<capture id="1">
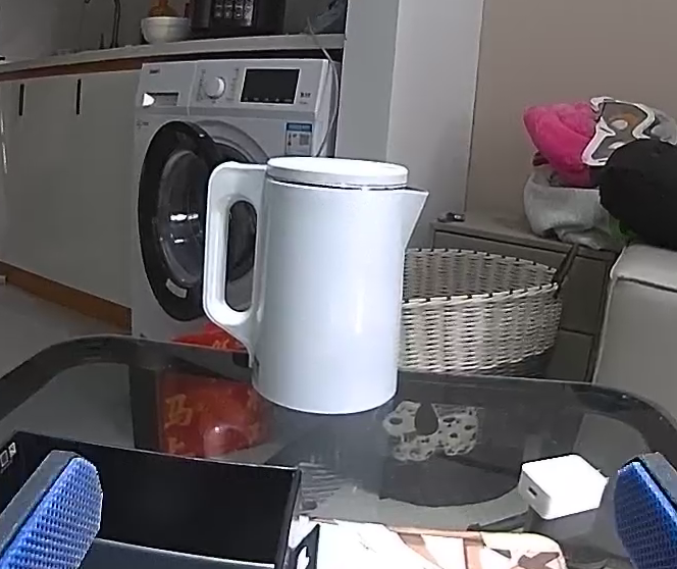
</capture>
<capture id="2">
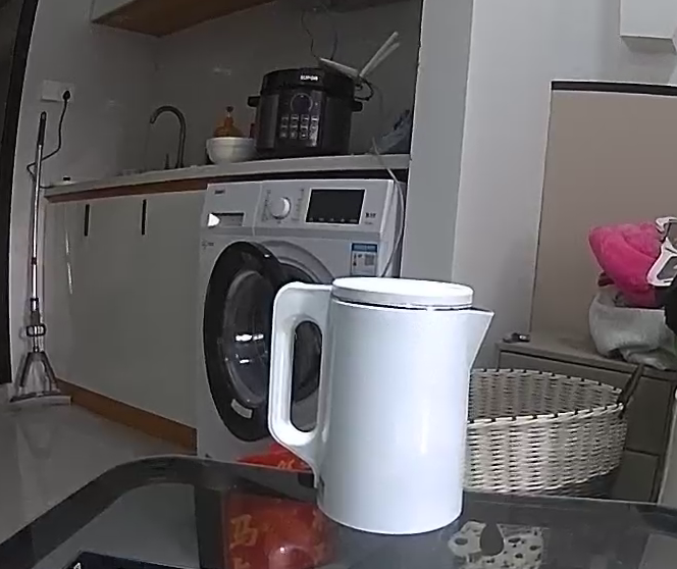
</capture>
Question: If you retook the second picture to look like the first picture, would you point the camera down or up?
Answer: Down

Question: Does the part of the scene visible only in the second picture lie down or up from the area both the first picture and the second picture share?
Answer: Up

